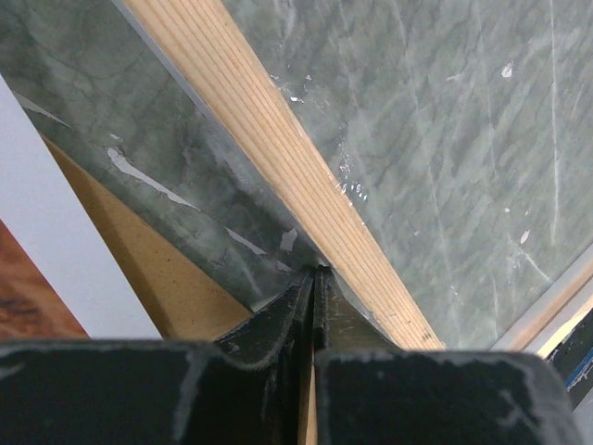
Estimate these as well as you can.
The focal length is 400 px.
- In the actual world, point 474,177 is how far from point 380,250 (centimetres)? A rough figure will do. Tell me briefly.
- Roughly 6cm.
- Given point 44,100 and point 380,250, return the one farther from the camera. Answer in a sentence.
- Point 380,250 is further away.
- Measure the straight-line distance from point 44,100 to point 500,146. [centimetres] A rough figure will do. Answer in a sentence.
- I get 17cm.
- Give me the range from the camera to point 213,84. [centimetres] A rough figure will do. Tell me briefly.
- 11cm, roughly.
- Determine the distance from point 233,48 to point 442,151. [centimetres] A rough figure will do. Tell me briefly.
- About 9cm.
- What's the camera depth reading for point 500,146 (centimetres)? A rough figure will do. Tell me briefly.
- About 17cm from the camera.
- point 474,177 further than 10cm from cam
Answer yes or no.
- yes
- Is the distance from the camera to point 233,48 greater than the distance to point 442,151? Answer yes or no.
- no
